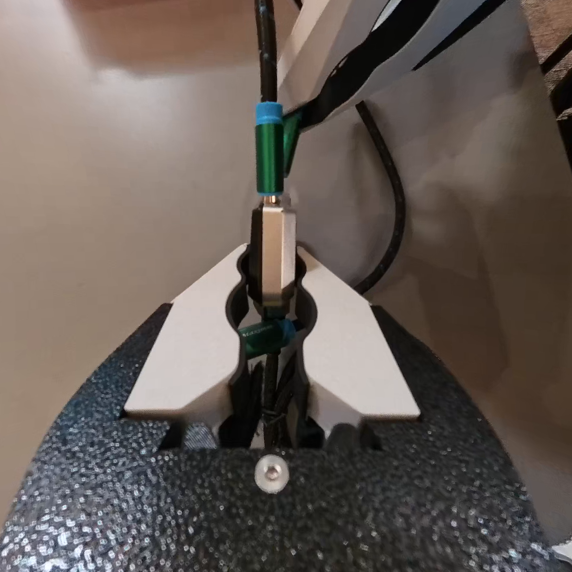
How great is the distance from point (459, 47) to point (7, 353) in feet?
1.318

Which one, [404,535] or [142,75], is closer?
[404,535]

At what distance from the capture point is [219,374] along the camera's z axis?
0.071 metres

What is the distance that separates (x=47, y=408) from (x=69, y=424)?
0.581 feet

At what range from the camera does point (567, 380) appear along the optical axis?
0.193 metres

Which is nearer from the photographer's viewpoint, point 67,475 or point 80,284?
point 67,475

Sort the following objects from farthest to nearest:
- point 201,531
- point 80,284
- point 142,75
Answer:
1. point 142,75
2. point 80,284
3. point 201,531

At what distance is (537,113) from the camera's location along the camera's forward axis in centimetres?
21.5

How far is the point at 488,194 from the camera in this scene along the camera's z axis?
0.208 m

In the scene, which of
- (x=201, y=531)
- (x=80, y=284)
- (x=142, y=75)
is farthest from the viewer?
(x=142, y=75)

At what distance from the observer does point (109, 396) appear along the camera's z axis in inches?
2.52

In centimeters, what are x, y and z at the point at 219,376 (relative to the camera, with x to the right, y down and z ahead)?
(-1.7, 2.2, 7.1)

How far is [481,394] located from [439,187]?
141 millimetres

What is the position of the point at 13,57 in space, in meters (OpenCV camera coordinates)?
(-0.228, -0.191, 0.214)

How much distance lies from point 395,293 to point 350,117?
0.445 ft

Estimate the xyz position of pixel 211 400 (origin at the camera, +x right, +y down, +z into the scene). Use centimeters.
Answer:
(-1.8, 2.7, 6.7)

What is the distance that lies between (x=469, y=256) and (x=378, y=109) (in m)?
0.127

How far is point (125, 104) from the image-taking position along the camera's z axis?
0.693ft

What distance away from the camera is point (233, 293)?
0.099 metres

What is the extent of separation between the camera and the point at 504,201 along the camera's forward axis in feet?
0.679

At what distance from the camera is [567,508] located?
184 millimetres

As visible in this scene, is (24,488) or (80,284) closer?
(24,488)

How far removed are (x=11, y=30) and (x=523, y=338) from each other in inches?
18.12
